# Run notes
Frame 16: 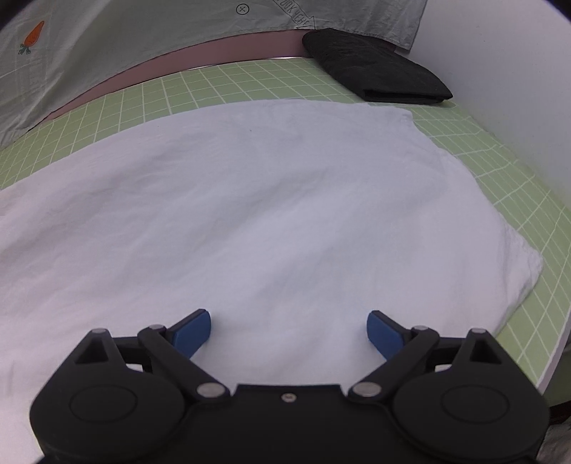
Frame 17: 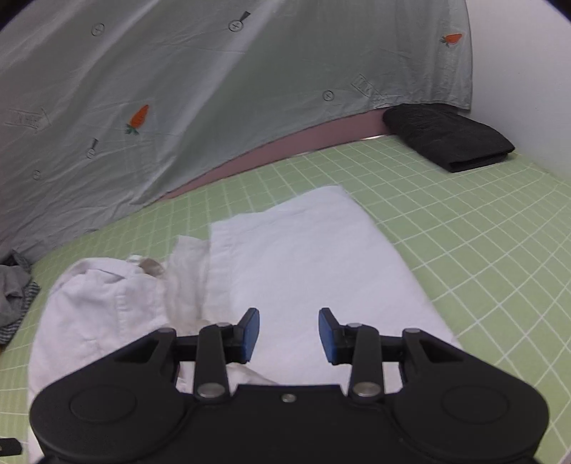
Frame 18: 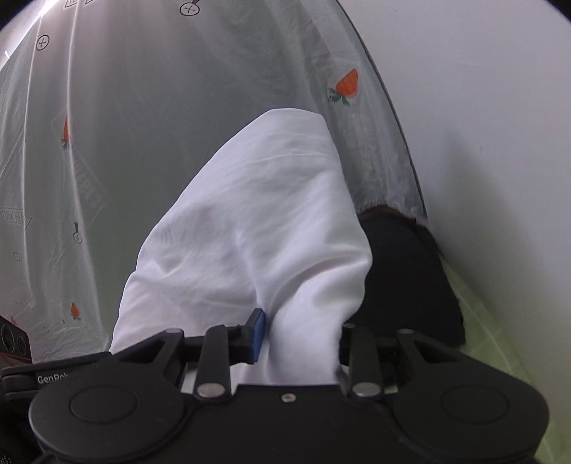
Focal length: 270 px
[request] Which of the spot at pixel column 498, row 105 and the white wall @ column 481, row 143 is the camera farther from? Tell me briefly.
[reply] The farther one is the white wall @ column 481, row 143.
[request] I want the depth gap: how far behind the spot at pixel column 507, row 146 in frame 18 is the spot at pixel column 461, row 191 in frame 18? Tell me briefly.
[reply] 3.9 inches more distance.
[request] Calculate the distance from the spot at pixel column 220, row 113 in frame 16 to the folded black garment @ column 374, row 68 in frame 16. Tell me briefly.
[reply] Around 13.4 inches.
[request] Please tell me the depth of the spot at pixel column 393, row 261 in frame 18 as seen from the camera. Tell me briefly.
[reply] It's 14.1 inches away.
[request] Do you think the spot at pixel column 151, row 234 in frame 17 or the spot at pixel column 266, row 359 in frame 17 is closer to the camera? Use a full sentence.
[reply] The closer one is the spot at pixel column 266, row 359 in frame 17.
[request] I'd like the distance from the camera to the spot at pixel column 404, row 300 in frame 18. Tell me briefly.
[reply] About 11.8 inches from the camera.
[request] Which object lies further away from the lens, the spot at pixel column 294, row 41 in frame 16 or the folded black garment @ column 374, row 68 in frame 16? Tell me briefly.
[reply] It's the spot at pixel column 294, row 41 in frame 16.
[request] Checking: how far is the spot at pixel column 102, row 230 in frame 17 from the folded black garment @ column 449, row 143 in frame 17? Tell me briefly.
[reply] 31.0 inches
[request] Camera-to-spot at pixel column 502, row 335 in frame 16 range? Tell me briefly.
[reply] I'd estimate 6.6 inches.
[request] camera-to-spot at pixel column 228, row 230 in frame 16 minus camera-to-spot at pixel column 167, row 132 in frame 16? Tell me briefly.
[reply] That's about -1.3 inches.
